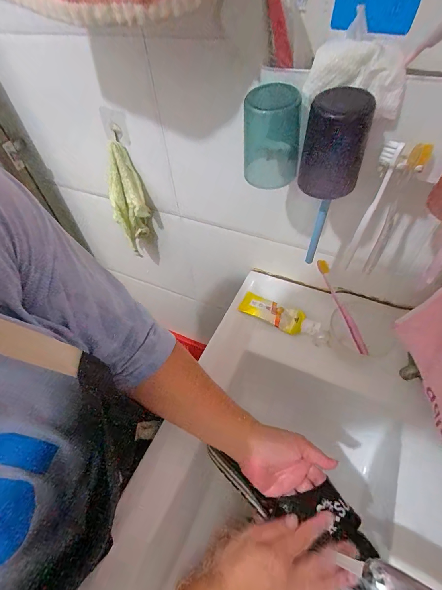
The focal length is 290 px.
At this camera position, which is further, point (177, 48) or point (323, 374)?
point (323, 374)

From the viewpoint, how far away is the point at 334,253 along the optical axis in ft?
1.722

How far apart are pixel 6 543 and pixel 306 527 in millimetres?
313

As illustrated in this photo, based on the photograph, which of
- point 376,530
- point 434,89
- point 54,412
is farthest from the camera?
point 376,530

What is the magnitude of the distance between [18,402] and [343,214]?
0.445 metres

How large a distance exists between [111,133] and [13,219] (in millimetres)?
431

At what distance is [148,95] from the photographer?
475mm

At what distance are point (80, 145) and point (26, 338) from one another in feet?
1.919

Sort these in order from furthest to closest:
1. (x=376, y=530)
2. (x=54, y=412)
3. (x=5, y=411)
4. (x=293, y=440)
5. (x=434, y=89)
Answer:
(x=376, y=530) → (x=293, y=440) → (x=434, y=89) → (x=54, y=412) → (x=5, y=411)

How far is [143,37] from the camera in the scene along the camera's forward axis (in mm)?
415

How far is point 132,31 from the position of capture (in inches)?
16.47

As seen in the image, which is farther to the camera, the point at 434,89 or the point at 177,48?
the point at 177,48

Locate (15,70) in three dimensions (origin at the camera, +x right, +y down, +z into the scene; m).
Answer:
(-0.396, -0.432, 0.559)

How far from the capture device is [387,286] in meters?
0.538

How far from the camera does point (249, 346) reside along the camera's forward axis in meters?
0.555

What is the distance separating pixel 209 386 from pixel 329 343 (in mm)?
250

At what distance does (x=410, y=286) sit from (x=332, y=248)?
6.04 inches

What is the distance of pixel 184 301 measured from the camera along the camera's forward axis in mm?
898

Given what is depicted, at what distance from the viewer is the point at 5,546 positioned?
18.4 centimetres

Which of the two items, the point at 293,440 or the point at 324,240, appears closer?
the point at 293,440

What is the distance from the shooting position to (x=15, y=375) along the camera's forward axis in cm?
20.1

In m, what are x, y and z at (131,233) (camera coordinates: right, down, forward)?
(-0.204, -0.140, 0.661)

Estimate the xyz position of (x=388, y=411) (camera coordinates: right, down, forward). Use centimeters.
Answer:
(27.9, 19.4, 48.1)
